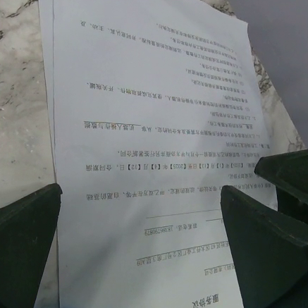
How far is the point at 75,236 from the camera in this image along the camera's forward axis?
0.156m

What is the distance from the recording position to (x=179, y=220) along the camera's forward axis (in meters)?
0.213

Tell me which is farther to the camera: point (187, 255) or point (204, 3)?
point (204, 3)

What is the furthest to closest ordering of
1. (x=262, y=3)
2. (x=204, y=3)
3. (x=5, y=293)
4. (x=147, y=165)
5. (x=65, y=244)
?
(x=262, y=3) → (x=204, y=3) → (x=147, y=165) → (x=65, y=244) → (x=5, y=293)

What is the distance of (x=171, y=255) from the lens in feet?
0.662

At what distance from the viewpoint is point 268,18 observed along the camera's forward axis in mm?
343

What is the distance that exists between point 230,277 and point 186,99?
16.2 cm

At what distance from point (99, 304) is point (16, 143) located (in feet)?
0.337

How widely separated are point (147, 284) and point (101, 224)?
0.177 ft

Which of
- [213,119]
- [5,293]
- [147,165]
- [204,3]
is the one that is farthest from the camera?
[204,3]

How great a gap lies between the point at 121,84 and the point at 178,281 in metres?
0.149

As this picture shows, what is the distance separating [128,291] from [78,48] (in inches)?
6.23

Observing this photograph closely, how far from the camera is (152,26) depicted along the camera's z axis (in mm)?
227

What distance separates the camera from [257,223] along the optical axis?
98 mm

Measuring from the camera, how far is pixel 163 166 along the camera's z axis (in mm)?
209

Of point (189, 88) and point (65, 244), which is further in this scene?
point (189, 88)

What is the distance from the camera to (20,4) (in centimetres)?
15.6

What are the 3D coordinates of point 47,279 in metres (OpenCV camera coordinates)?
(-0.056, 0.065, 0.142)

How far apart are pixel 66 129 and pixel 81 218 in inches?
2.10

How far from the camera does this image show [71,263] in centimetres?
15.1

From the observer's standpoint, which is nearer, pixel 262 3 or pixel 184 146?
pixel 184 146

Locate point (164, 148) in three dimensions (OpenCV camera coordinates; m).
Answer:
(0.008, -0.004, 0.213)

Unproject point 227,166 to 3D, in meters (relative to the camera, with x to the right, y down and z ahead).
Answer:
(0.071, 0.012, 0.266)
